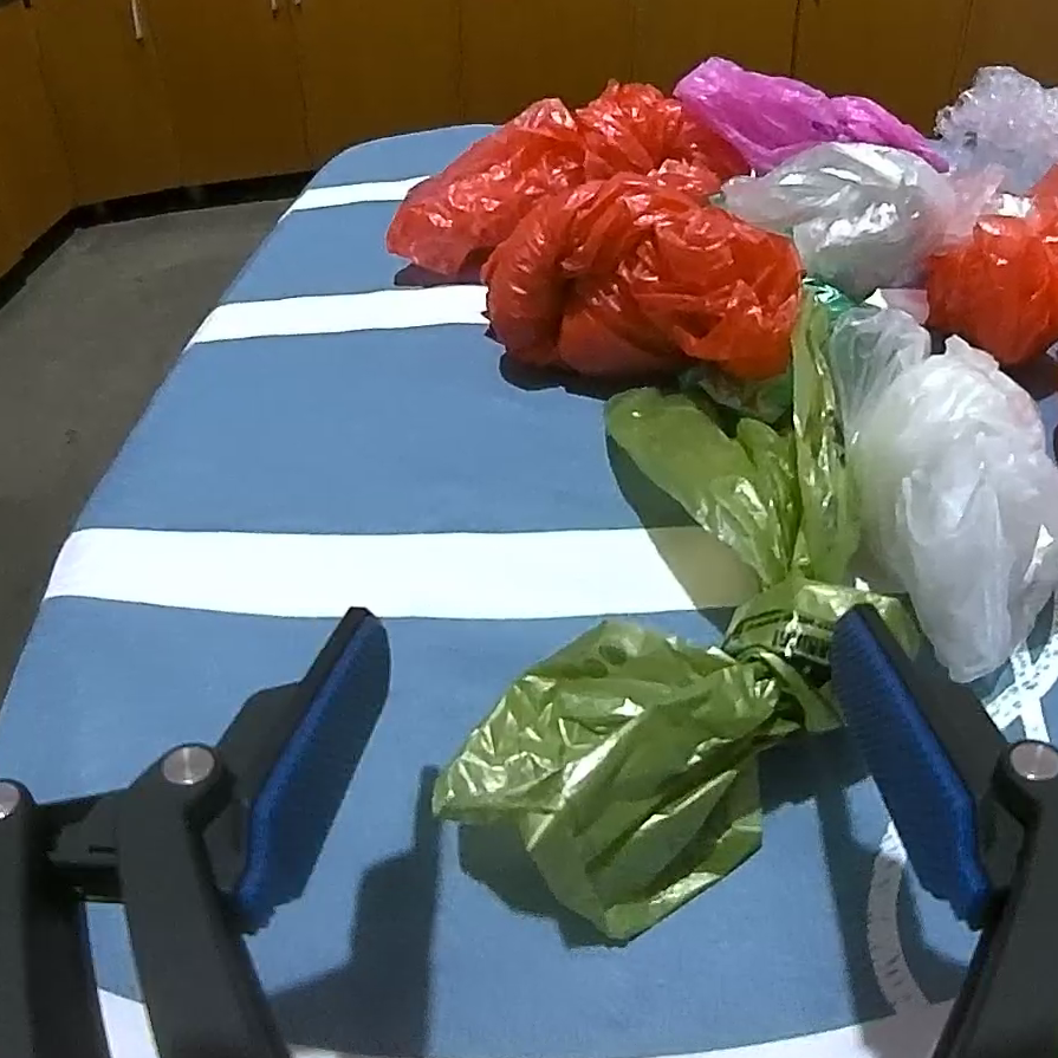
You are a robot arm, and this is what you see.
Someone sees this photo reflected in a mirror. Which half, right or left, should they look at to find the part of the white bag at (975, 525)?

left

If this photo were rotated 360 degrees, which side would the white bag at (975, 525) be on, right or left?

right

